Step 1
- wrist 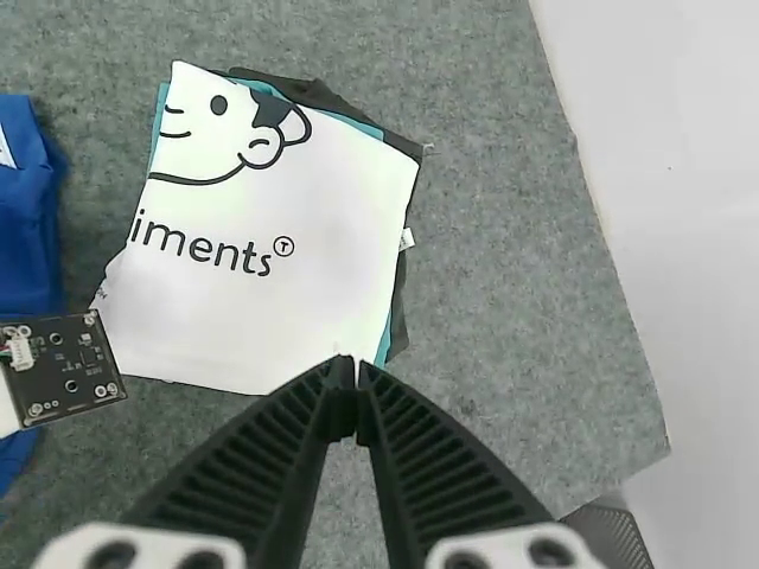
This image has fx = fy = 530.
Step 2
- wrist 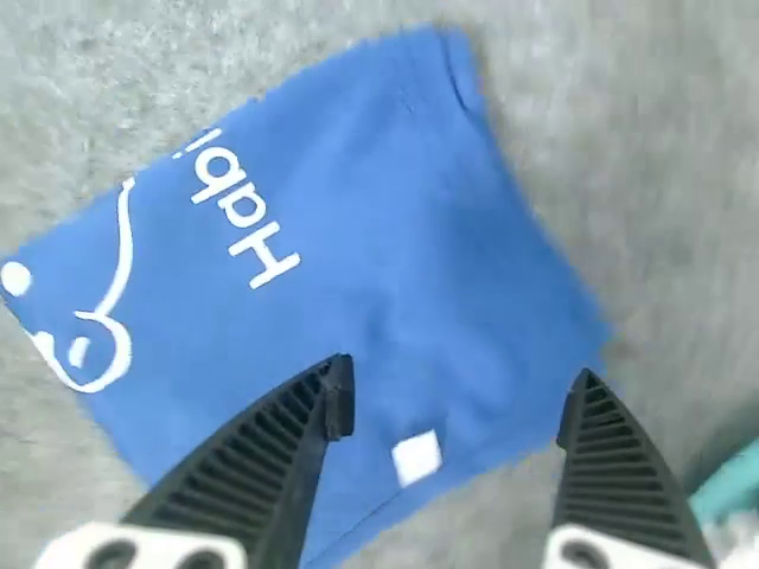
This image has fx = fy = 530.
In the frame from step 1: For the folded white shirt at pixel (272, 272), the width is 13.9 cm.
